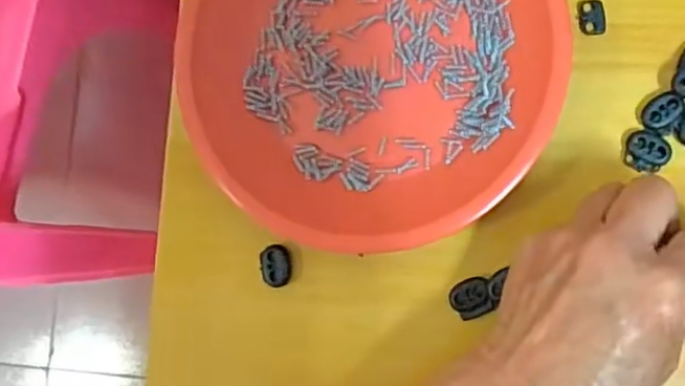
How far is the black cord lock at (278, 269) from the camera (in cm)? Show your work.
Edges: (276, 243), (276, 288)
True size ≈ 2.3 cm
Size in the image = 288 − 243 = 45 px
Focal length ≈ 650 px
Distance from the camera = focal length × true size / size in the image = 650 × 2.3 / 45 = 33.2 cm
